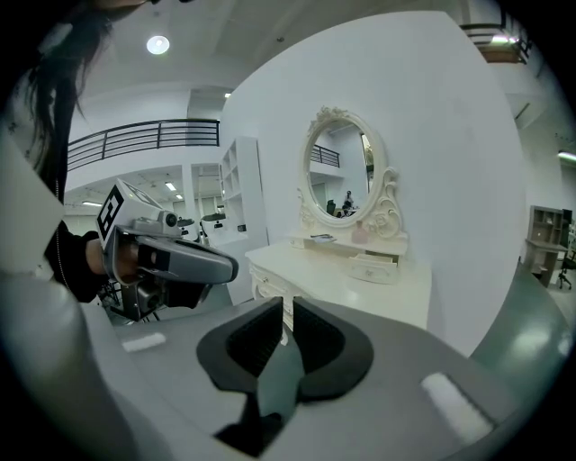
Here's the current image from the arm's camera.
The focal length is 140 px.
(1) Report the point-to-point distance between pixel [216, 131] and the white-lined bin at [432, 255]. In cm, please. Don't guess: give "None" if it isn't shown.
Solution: None
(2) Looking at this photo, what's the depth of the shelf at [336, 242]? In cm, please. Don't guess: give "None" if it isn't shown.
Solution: approx. 65.8cm
